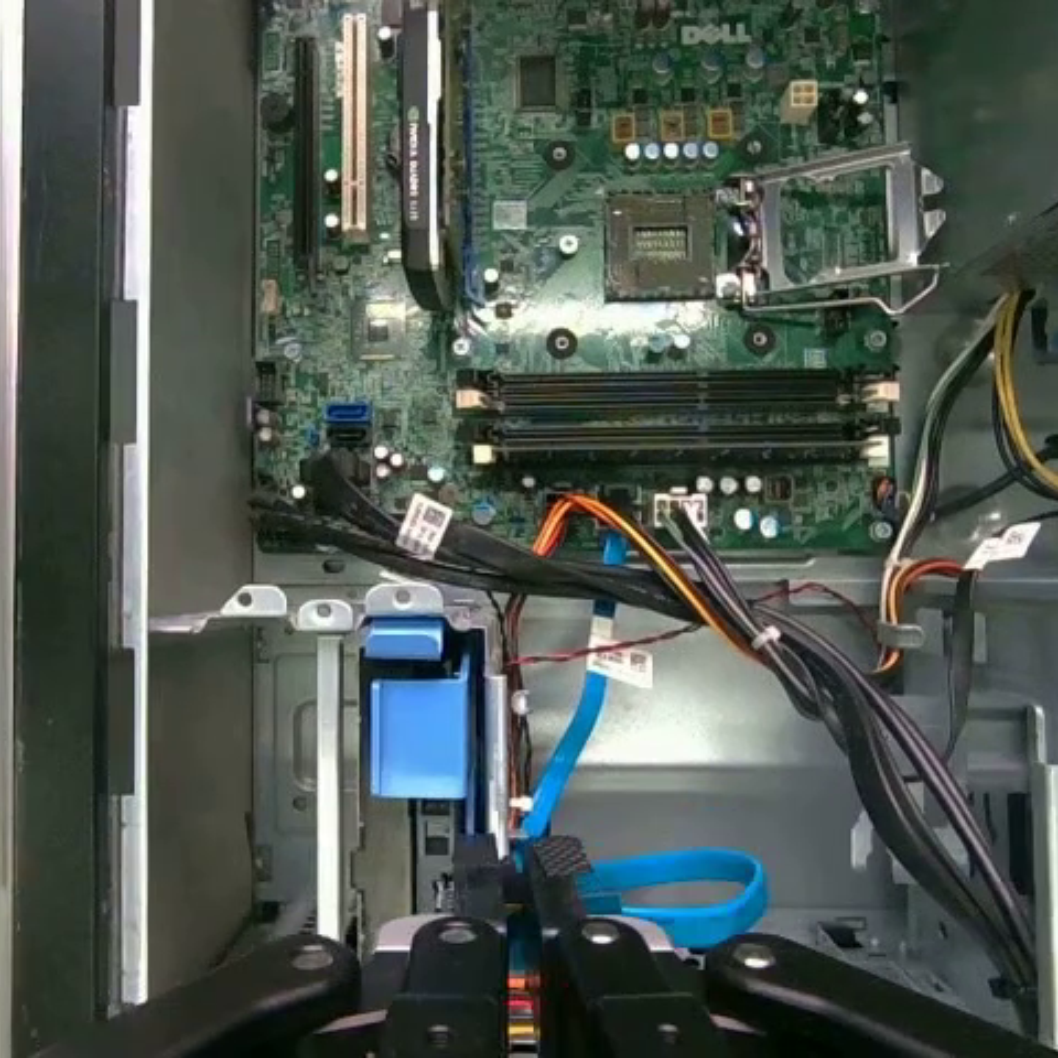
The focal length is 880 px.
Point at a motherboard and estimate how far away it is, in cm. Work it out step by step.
Location: (538, 292)
Edge pixels: (258, 276), (887, 276)
Size in the image = 887 − 258 = 629 px
Real size ≈ 23.3 cm
Distance = focal length × real size / size in the image = 880 × 23.3 / 629 = 32.6 cm
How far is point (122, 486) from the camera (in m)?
0.190
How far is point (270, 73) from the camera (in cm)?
34.8
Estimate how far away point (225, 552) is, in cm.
29.6
